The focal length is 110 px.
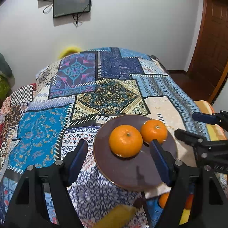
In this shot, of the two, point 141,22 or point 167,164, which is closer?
point 167,164

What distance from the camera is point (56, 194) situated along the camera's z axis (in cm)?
4.3

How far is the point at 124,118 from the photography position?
28.2cm

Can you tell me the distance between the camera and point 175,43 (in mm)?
1307

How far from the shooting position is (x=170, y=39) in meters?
1.235

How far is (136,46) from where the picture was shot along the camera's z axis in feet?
4.087

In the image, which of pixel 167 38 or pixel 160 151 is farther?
pixel 167 38

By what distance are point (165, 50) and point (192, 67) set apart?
75.5 cm

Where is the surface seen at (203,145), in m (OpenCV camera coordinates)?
(0.106, 0.039, 0.092)

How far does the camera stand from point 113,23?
3.051 feet

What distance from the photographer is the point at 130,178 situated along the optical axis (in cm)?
18.5

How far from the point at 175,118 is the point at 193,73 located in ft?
6.822

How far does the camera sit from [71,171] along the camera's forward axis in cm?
7.0

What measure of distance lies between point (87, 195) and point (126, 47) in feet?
4.961

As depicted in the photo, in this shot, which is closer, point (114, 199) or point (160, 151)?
point (160, 151)

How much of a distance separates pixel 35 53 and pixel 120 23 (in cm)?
108.2

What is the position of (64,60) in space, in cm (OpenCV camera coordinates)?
(-25.6, -26.9, 46.5)
